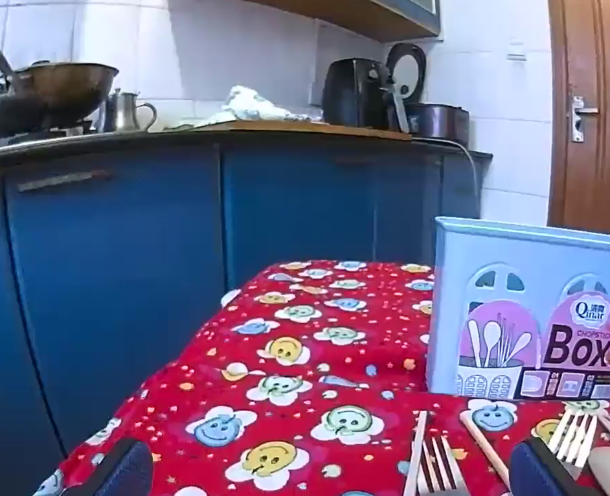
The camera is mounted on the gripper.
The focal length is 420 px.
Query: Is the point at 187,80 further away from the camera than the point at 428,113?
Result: No
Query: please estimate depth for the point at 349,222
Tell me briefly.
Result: Somewhere near 104 cm.
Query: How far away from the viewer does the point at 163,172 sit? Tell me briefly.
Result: Somewhere near 67 cm.
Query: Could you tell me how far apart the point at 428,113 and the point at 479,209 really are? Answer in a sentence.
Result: The distance is about 45 cm.
